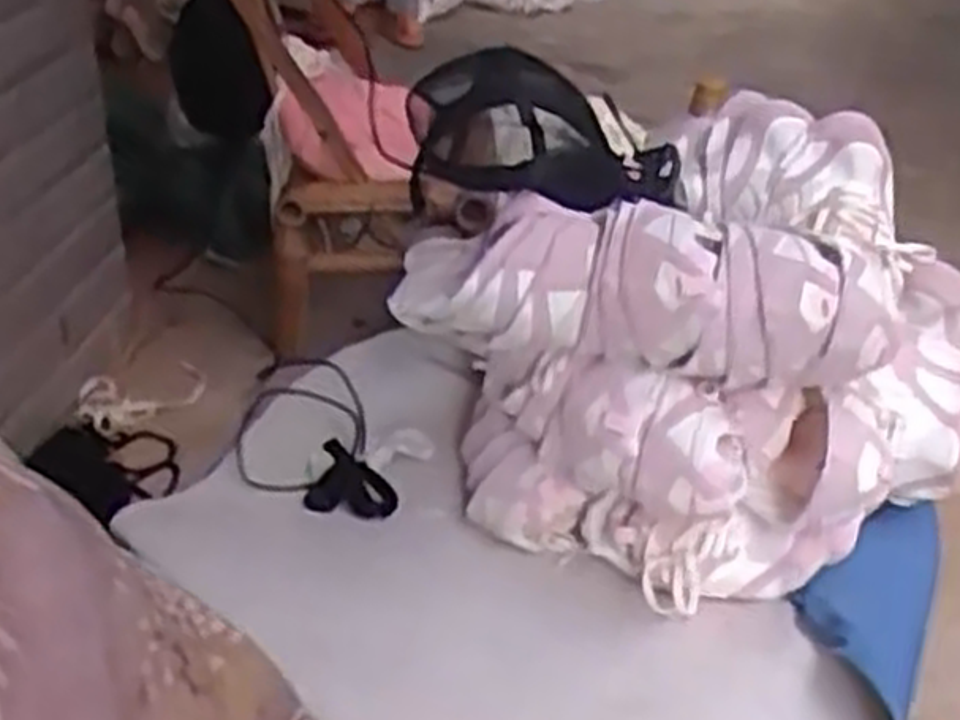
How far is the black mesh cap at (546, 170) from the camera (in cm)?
122.9
